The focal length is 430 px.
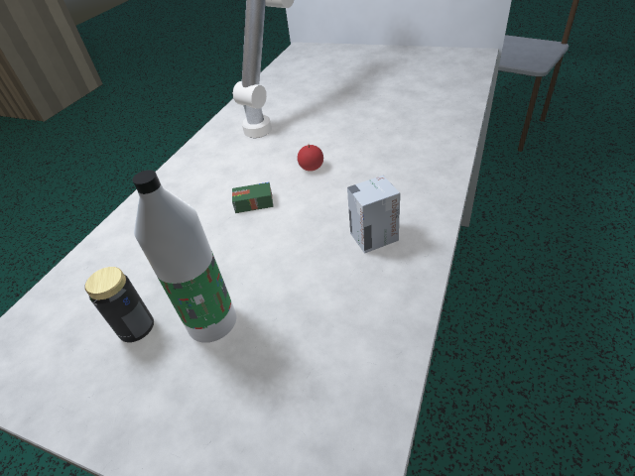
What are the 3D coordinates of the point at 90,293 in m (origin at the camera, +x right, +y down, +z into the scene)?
(-0.344, 0.084, 0.648)

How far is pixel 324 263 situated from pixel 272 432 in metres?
0.327

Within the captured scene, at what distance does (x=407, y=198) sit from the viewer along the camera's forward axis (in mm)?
937

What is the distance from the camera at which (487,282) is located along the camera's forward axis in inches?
70.14

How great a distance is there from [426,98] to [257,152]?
0.527 meters

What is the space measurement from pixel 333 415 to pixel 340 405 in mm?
18

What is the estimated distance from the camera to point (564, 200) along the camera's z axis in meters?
2.089

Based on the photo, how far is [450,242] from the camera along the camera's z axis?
0.829 metres

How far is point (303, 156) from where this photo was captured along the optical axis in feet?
3.326

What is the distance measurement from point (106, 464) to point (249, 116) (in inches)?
34.35

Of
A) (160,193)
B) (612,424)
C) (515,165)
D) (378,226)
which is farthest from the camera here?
(515,165)

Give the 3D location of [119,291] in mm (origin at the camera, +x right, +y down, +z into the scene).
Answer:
(-307, 82, 663)

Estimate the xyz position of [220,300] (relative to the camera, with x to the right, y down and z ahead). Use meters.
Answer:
(-0.155, 0.101, 0.683)

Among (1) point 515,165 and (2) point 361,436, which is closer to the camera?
(2) point 361,436

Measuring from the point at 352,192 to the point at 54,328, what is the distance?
598 mm

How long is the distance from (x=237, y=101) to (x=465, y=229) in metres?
1.304

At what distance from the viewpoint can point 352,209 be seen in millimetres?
807

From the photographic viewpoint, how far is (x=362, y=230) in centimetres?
79.3

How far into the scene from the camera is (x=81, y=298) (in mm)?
824

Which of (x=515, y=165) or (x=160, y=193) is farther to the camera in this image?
(x=515, y=165)

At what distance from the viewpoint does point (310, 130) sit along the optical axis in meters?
1.197

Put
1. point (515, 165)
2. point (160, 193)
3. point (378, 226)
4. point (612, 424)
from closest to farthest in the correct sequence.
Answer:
point (160, 193) → point (378, 226) → point (612, 424) → point (515, 165)
